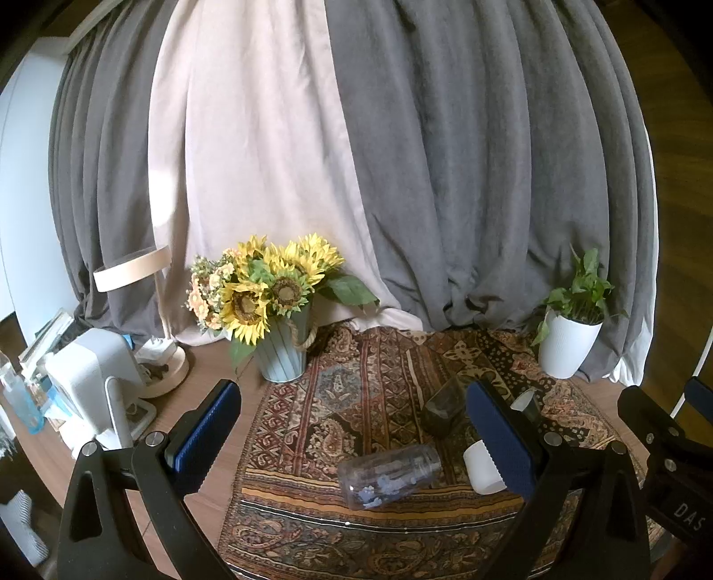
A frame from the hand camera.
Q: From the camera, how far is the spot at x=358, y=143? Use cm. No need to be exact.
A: 49 centimetres
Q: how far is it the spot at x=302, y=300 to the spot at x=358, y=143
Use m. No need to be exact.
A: 0.34 metres
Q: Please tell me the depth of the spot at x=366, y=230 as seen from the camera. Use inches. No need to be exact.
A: 23 inches
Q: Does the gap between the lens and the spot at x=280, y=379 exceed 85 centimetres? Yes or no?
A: No
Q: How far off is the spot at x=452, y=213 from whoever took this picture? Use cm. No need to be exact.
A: 48 centimetres
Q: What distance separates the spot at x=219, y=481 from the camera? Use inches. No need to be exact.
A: 12 inches
